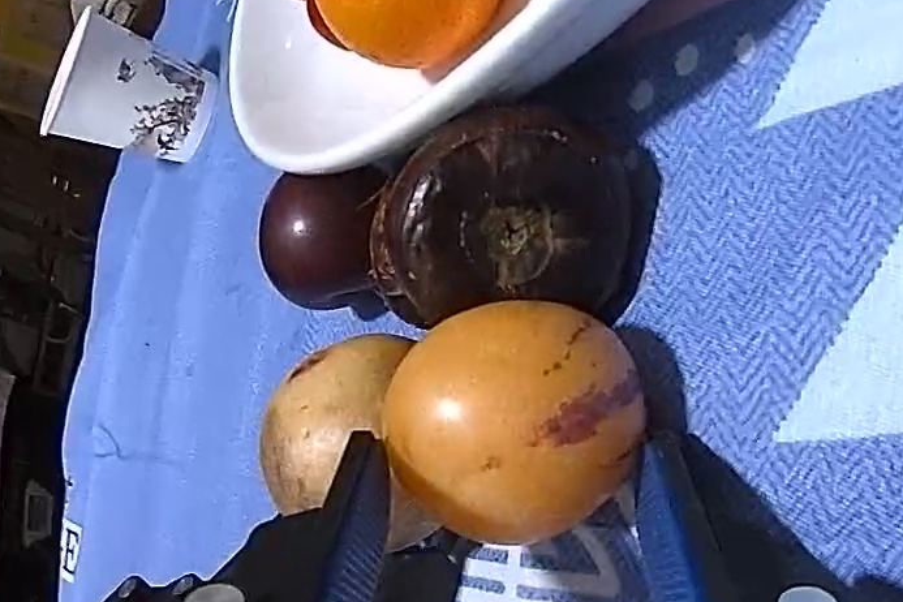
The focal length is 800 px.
Which side of the photo is the paper cup not on, left or right?

Right

If the camera photo were rotated 360 degrees, which side of the paper cup would the larger orange-brown fruit at <512, 418> appear on: right or left?

Right

When a scanner sweeps this picture from top to bottom, does it reach the larger orange-brown fruit at <512, 418> later than the paper cup?

Yes

Rejecting the object shown higher in the frame, which of the dark fruit at <512, 201> or the paper cup would be chosen?

The dark fruit

If two balls were rolled at equal speed straight from the camera, one to the paper cup and one to the dark fruit at <512, 201>, which object would be hit later, the dark fruit at <512, 201> or the paper cup?

The paper cup

